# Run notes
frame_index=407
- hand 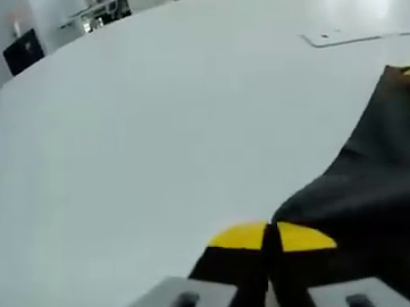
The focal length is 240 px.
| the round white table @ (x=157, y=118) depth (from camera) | 0.271 metres |
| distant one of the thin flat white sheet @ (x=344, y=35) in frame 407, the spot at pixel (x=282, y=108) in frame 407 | the thin flat white sheet @ (x=344, y=35) in frame 407 |
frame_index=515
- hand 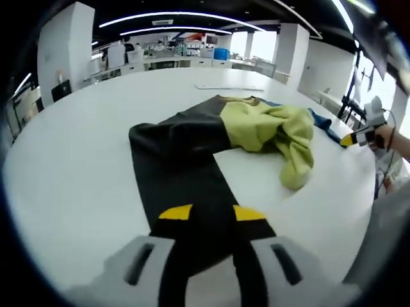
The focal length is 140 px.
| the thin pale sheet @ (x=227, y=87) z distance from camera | 0.464 metres |
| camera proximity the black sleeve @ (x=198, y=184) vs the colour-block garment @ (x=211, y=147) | the black sleeve |
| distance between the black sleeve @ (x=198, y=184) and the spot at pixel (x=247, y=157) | 0.084 metres |
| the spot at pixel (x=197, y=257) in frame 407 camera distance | 0.156 metres |
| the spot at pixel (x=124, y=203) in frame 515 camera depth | 0.117 metres |
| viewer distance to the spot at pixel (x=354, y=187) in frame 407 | 0.131 metres |
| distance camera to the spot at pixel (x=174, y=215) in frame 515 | 0.095 metres |
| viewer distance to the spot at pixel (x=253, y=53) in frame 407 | 0.317 metres |
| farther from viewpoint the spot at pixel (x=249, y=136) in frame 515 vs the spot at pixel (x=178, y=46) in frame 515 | the spot at pixel (x=178, y=46) in frame 515 |
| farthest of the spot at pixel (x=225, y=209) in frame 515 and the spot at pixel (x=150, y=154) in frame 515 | the spot at pixel (x=150, y=154) in frame 515 |
